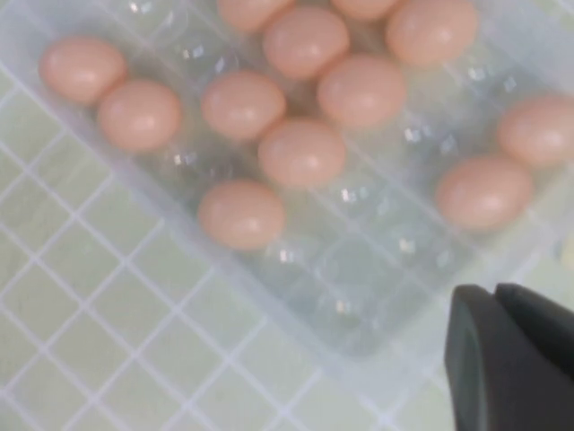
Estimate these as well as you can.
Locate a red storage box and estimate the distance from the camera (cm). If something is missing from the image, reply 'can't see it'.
can't see it
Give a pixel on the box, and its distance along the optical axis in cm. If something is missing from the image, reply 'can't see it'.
(359, 295), 35 cm
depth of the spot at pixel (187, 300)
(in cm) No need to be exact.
36
